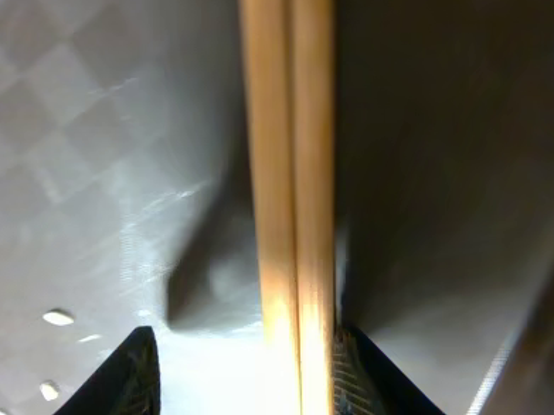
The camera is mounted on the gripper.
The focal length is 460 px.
Where along the depth axis is the point at (541, 346), counting from the camera? Answer in a sentence.

Judging by eye, the point at (541, 346) is 3.9in from the camera.

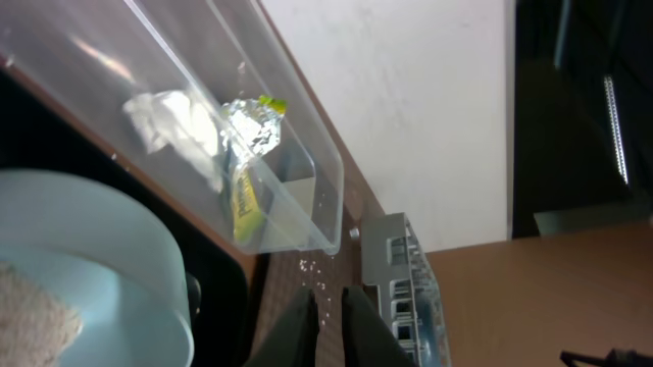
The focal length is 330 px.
Where along the depth axis is the point at (346, 74), counting from the camera? Answer in a sentence.

Judging by eye, the point at (346, 74) is 24.7in from the camera.

